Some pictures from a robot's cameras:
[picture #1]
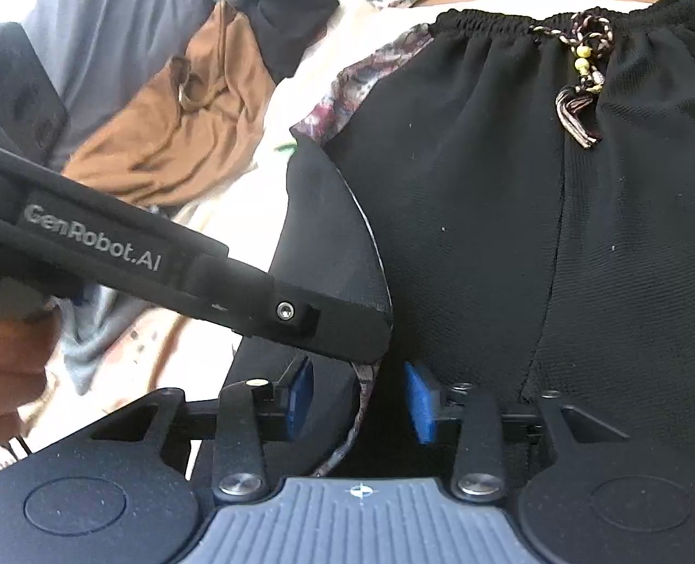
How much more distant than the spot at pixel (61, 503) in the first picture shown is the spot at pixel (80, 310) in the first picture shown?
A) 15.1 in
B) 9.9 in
A)
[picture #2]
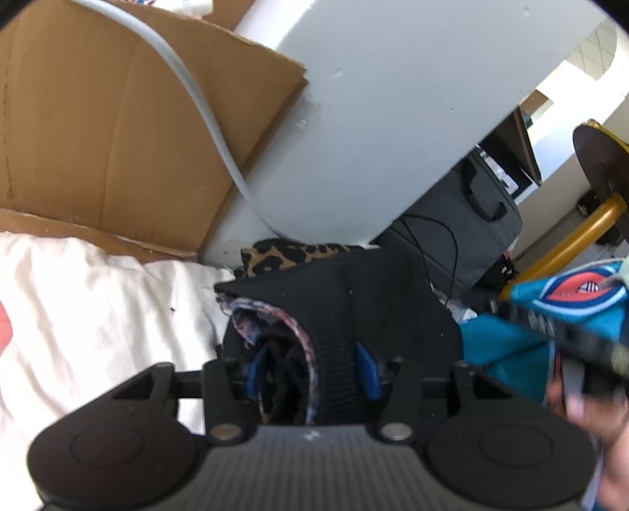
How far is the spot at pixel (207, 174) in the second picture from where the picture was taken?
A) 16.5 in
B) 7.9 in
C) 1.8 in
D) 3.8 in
B)
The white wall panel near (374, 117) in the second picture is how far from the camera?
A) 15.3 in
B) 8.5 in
B)
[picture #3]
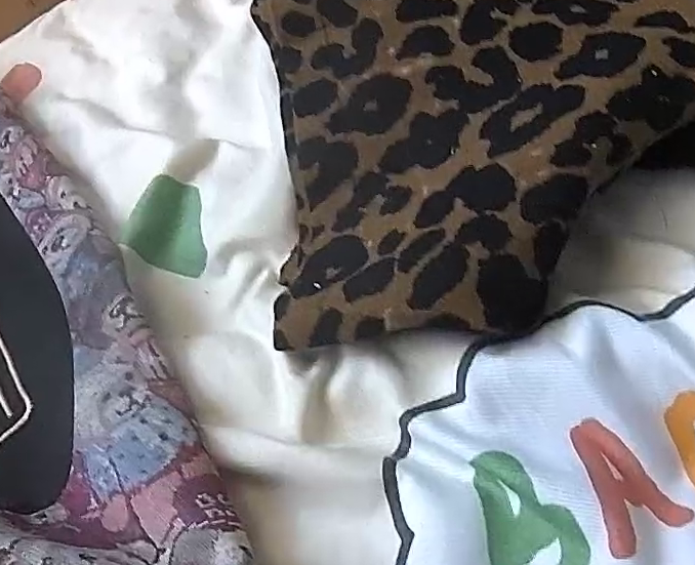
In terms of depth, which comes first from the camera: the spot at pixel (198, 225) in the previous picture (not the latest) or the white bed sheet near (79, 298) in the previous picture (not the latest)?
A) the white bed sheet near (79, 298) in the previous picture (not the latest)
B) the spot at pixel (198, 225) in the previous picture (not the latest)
A)
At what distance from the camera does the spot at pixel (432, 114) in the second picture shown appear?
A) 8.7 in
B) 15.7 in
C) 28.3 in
A)
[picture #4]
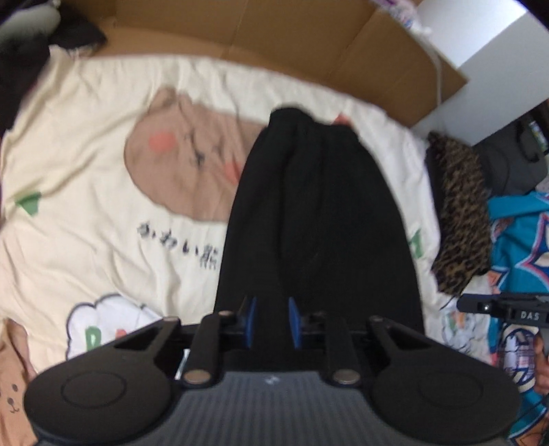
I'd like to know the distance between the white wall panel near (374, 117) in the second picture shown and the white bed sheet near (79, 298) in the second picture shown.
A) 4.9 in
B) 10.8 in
B)
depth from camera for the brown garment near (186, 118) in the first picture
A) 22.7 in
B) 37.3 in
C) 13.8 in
A)
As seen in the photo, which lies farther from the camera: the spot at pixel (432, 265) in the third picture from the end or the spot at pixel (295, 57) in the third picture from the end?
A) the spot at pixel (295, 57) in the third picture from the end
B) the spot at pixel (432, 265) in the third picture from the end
B)
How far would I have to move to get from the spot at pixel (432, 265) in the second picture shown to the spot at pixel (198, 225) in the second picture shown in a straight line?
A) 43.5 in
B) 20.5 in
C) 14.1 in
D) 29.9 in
B)
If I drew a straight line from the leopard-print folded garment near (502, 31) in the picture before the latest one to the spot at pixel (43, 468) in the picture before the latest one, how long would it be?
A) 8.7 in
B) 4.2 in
A)
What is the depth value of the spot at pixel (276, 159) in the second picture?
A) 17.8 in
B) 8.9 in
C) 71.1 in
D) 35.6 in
B)
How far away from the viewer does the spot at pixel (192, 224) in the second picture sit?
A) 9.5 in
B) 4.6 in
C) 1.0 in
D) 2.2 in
A)
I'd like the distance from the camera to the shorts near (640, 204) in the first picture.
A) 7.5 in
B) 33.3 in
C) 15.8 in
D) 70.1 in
A)
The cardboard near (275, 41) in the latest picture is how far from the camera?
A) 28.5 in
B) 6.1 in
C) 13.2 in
C)
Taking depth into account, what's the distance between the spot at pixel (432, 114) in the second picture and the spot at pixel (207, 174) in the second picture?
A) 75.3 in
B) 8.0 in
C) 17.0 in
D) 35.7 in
B)
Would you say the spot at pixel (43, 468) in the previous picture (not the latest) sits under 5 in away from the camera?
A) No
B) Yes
A)
